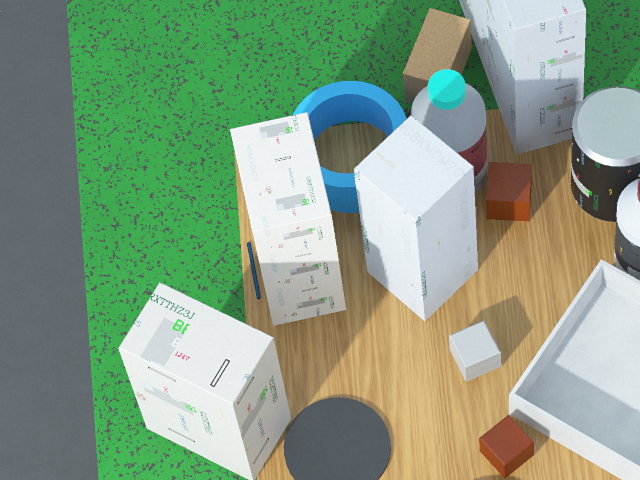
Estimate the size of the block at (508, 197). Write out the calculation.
Real size ≈ 4.8 cm
Edge pixels: (507, 219), (510, 163)
Size in pixels = √((510 - 507)² + (219 - 163)²) = 56 px
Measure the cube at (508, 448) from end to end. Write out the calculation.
Real size ≈ 3.9 cm
Edge pixels: (492, 428), (522, 464)
Size in pixels = √((522 - 492)² + (464 - 428)²) = 47 px
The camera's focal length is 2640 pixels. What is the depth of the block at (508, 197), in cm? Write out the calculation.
Distance = focal length × real size / size in pixels = 2640 × 4.8 / 56 = 226.3 cm
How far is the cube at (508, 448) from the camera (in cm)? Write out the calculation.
Distance = focal length × real size / size in pixels = 2640 × 3.9 / 47 = 219.1 cm
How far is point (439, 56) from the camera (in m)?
2.239
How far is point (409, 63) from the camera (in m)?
2.238
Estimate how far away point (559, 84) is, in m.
2.159
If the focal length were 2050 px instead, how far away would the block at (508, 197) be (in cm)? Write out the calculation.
Distance = focal length × real size / size in pixels = 2050 × 4.8 / 56 = 175.7 cm
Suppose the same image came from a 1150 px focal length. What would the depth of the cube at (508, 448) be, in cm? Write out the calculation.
Distance = focal length × real size / size in pixels = 1150 × 3.9 / 47 = 95.4 cm
